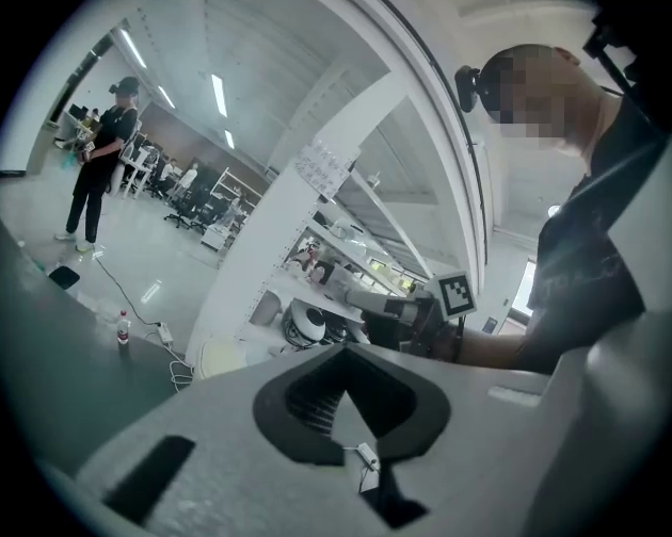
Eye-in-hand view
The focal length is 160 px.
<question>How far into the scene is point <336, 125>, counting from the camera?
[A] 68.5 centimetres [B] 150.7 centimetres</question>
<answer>[A] 68.5 centimetres</answer>
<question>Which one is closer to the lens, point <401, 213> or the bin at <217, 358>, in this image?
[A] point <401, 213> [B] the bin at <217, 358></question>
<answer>[B] the bin at <217, 358></answer>
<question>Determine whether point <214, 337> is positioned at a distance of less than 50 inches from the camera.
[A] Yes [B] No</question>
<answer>[A] Yes</answer>
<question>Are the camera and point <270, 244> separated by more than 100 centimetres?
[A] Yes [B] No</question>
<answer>[B] No</answer>
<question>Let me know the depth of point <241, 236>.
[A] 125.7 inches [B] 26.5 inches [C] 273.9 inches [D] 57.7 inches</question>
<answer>[B] 26.5 inches</answer>
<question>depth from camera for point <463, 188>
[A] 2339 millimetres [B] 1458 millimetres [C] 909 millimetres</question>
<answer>[B] 1458 millimetres</answer>
